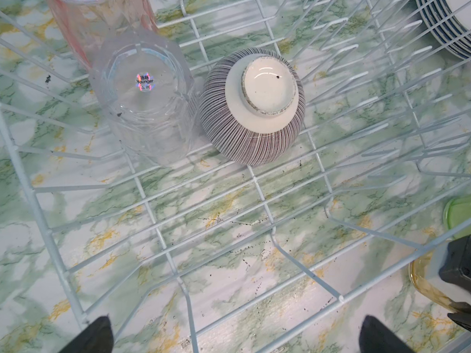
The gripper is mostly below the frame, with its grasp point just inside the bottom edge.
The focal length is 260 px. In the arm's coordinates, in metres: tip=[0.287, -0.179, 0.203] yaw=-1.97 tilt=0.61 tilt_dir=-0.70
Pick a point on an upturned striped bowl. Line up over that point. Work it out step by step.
Upturned striped bowl: at (252, 104)
Where the gripper would land: (194, 253)
Gap right in the picture ≈ 0.041 m
Gap up in the picture ≈ 0.127 m
Picture right, in the arm's axes = (cos(yaw), sin(yaw)) = (cos(-1.97), sin(-1.97)) = (-0.389, -0.921)
Picture up, in the arm's axes = (-sin(yaw), cos(yaw)) = (0.921, -0.389)
Move = gap right * picture right + gap up * picture up = 0.041 * (-0.389, -0.921) + 0.127 * (0.921, -0.389) = (0.101, -0.087) m
Goal = tip + move = (0.287, -0.179) + (0.101, -0.087) = (0.388, -0.266) m
Length of the move = sqrt(0.101^2 + (-0.087)^2) = 0.133 m
Lined up before moving (within 0.02 m)? 0.133 >= 0.02, so no
